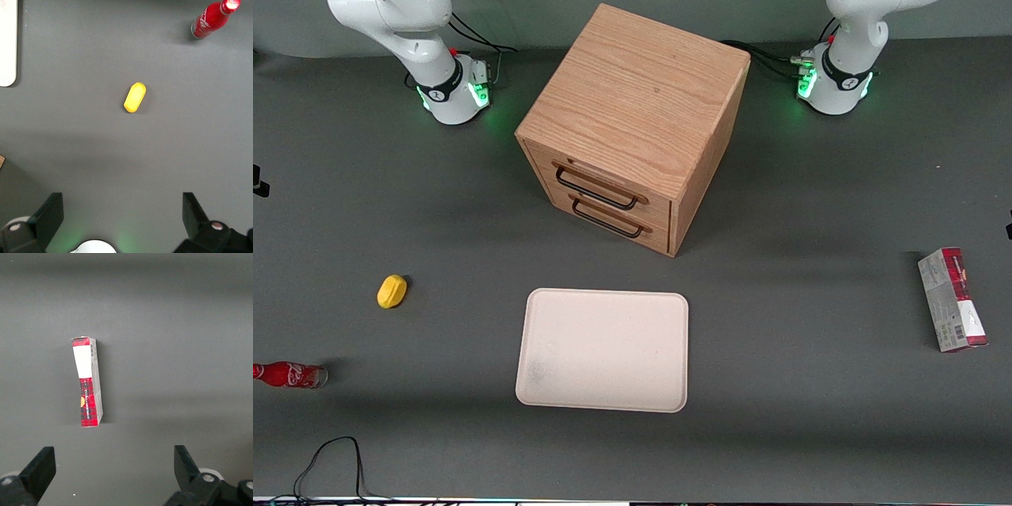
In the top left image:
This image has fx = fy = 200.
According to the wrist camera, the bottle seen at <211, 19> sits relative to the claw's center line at 9.3 inches up.
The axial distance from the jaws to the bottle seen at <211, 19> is 11.3 inches.
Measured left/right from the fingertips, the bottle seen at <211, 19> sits 6.6 inches to the right.
